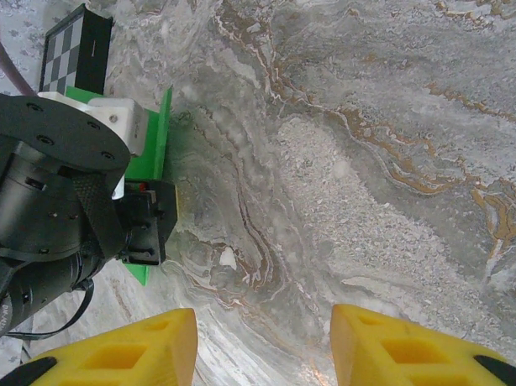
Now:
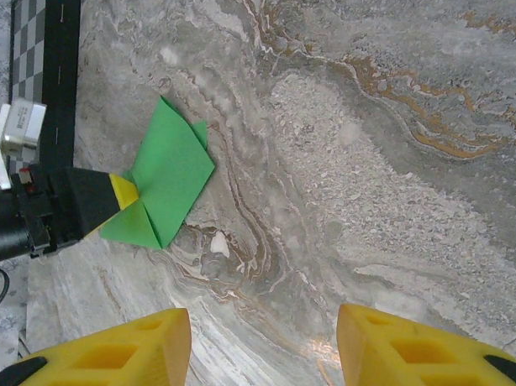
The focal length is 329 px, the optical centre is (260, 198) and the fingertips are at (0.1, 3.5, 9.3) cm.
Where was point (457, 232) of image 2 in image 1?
[422, 251]
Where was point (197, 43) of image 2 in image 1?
[216, 85]
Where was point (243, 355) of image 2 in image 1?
[245, 356]
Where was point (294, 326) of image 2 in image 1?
[291, 329]
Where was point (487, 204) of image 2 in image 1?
[444, 229]
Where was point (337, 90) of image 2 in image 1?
[332, 133]
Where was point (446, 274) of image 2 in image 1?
[414, 285]
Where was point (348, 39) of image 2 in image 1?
[341, 94]
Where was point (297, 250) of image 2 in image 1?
[295, 264]
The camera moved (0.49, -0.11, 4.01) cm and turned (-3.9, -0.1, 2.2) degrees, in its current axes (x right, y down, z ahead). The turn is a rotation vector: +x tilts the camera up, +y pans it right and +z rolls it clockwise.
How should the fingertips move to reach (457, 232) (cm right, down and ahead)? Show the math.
Same point in image 1: (422, 251)
Lens distortion: small
Corrected for the turn = (422, 251) rotated by (3.9, 0.1, -2.2) degrees = (423, 222)
Disparity in x = 423 - 457 = -34 px
Pixels from centre = 423 - 260 = 163 px
Depth = (focal length · move right - pixels from centre · move ahead) / disparity = (329 · 0.49 - 163 · 4.01) / (-34) = (161.21 - 653.63) / (-34) = -492.42 / (-34) = 14.5 cm
Right of the camera = (x - centre x) · depth / focal length = (457 - 260) · 14.5 / 329 = 8.7 cm
Down from the camera = (y - centre y) · depth / focal length = (232 - 198) · 14.5 / 329 = 1.5 cm
From the fingertips = (right, down, depth) - fingertips = (8.7, 1.5, 14.5) - (0.1, 3.5, 9.3) = (8.6, -2.0, 5.2) cm
Between the fingers? no
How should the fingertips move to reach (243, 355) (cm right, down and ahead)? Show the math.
Same point in image 1: (245, 356)
Lens distortion: small
Corrected for the turn = (245, 356) rotated by (3.9, 0.1, -2.2) degrees = (251, 330)
Disparity in y = 330 - 355 = -25 px
Pixels from centre = 330 - 198 = 132 px
Depth = (focal length · move down - pixels from centre · move ahead) / disparity = (329 · (-0.11) - 132 · 4.01) / (-25) = (-36.19 - 529.32) / (-25) = -565.51 / (-25) = 22.6 cm
Right of the camera = (x - centre x) · depth / focal length = (243 - 260) · 22.6 / 329 = -1.2 cm
Down from the camera = (y - centre y) · depth / focal length = (355 - 198) · 22.6 / 329 = 10.8 cm
From the fingertips = (right, down, depth) - fingertips = (-1.2, 10.8, 22.6) - (0.1, 3.5, 9.3) = (-1.3, 7.3, 13.3) cm
Between the fingers? no
